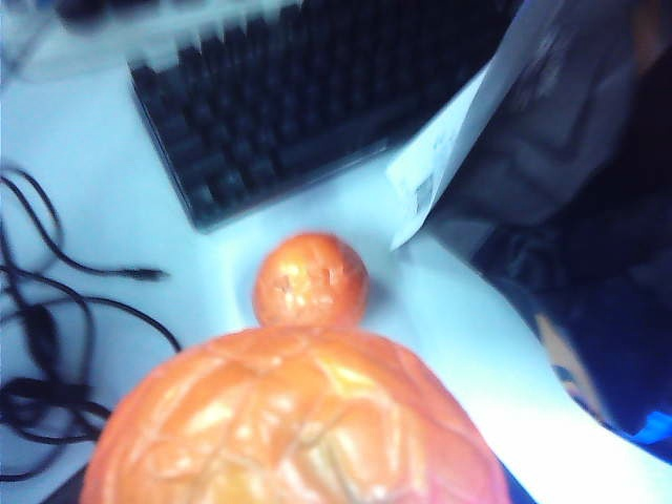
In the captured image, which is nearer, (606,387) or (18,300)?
(606,387)

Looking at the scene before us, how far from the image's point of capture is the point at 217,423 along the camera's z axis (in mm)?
68

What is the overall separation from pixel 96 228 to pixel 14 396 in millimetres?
129

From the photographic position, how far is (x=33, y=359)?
0.33 meters

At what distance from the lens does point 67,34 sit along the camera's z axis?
0.39 m

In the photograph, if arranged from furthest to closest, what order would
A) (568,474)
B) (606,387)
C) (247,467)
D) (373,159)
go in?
1. (373,159)
2. (568,474)
3. (606,387)
4. (247,467)

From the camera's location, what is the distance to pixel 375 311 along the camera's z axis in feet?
1.15

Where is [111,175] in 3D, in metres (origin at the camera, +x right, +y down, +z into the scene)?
(-0.187, -0.062, 0.383)

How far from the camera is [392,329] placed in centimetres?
34.7

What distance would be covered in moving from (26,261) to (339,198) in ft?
0.79

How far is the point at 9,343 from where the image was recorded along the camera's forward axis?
338 mm

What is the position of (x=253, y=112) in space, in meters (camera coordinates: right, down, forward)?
(-0.069, -0.106, 0.359)

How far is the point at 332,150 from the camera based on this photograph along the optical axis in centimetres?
35.8

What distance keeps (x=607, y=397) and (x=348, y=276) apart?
150 mm

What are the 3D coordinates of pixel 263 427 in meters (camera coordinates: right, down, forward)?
(-0.012, 0.025, 0.068)

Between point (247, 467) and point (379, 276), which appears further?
point (379, 276)

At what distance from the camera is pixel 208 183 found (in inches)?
13.75

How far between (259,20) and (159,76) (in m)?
0.09

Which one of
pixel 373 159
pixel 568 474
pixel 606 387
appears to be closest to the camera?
pixel 606 387

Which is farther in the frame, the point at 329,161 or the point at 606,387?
the point at 329,161

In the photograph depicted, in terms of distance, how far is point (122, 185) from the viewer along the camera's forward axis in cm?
38.1

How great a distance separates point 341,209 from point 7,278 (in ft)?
0.82
